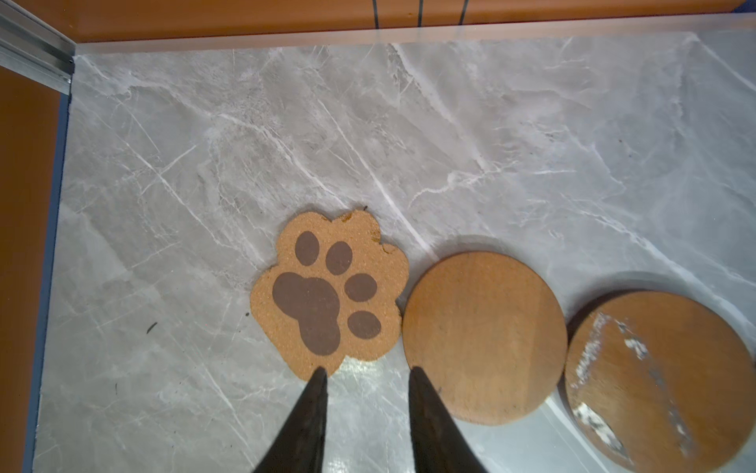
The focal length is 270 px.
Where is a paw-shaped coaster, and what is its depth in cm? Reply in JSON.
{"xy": [324, 298], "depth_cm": 20.4}
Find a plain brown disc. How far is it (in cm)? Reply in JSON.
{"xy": [484, 332], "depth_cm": 18.3}
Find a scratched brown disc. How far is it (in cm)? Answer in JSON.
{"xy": [660, 375], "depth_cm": 16.8}
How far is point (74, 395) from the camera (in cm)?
23.4
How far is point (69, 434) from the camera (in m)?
0.233
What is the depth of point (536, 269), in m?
0.191
